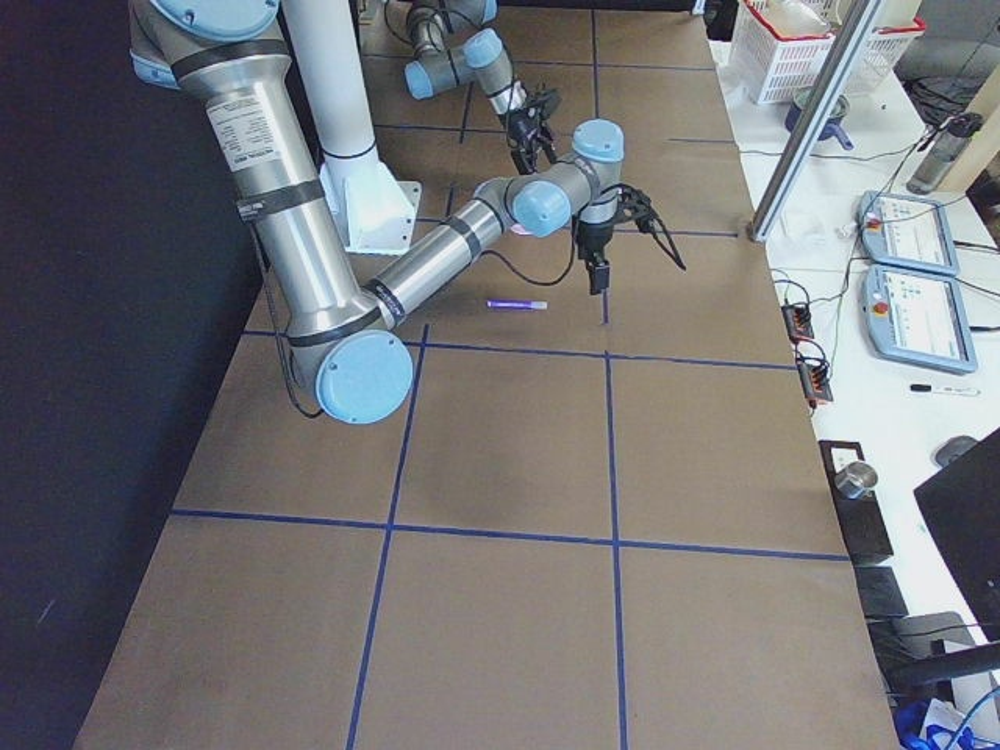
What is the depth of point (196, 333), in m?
1.264
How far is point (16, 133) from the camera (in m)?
0.730
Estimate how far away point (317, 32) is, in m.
1.058
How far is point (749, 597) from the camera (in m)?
0.955
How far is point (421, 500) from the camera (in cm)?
105.1
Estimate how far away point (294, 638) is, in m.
0.917
